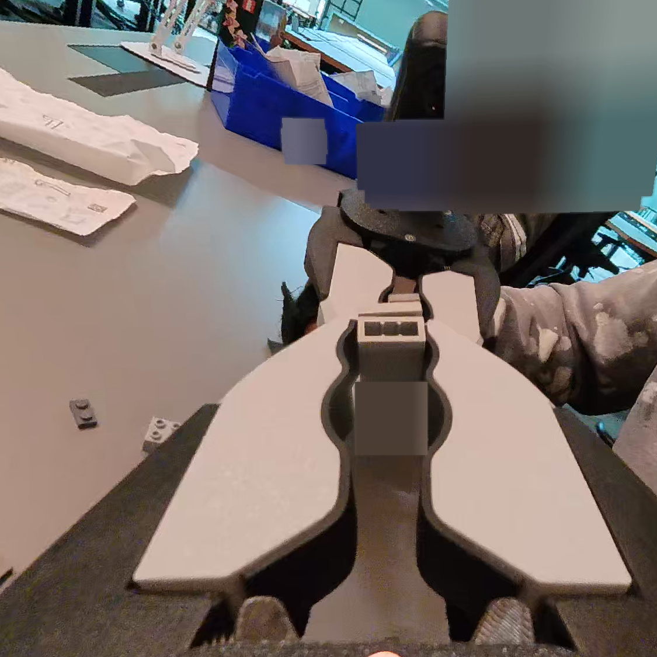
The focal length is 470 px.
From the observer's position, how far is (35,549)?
0.636 feet

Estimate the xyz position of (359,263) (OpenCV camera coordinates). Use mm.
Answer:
(16, -27, 213)

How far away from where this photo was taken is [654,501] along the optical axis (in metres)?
0.07

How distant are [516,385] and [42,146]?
18.91 inches

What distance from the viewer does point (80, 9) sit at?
3.63 meters

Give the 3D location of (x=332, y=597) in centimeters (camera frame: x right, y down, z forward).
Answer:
(0.4, 12.9, 21.6)

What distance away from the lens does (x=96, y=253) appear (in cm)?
37.3

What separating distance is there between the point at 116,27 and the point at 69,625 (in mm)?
5270

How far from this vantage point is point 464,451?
0.08 meters

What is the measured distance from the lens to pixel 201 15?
3.681 ft

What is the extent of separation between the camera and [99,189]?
46.1cm

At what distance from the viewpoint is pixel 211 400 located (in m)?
0.29

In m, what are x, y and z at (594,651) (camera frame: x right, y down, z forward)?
(0.032, 0.039, 0.049)

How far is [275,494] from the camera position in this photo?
75 millimetres
